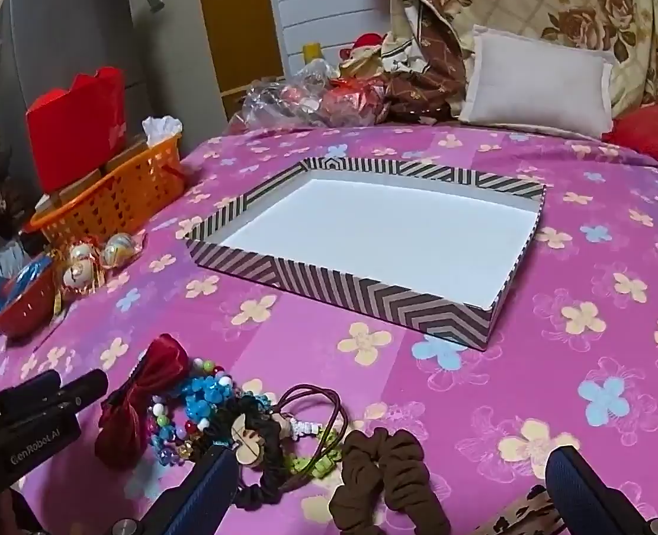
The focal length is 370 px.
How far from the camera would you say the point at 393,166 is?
1.446 feet

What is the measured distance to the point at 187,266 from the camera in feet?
1.357

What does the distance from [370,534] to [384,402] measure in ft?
0.285

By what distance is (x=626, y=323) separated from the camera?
0.209 metres

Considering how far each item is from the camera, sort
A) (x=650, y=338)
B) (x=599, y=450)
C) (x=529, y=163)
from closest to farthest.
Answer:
(x=599, y=450) < (x=650, y=338) < (x=529, y=163)

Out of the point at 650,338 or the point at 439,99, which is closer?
the point at 650,338

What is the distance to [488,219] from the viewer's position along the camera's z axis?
0.361 m

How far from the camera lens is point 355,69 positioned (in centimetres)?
104.3

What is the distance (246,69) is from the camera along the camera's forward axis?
133.2 centimetres

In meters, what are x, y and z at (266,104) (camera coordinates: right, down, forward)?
(-0.182, -0.452, 0.927)

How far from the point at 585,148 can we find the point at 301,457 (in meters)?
0.612

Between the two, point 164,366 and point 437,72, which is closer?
point 164,366

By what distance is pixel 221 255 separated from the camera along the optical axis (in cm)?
35.2

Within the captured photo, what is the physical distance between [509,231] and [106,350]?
1.399 ft

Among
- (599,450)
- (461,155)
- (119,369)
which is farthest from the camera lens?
(461,155)

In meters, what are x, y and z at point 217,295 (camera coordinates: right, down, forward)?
(-0.109, 0.023, 0.347)

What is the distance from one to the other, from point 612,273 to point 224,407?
1.094ft

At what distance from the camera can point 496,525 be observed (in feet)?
0.362

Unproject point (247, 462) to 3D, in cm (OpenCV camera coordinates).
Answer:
(-4.8, 10.3, 17.6)

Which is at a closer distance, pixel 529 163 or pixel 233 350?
pixel 233 350

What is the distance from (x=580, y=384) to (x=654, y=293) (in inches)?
5.76

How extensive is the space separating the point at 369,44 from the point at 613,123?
2.523 feet

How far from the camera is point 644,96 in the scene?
0.672 metres
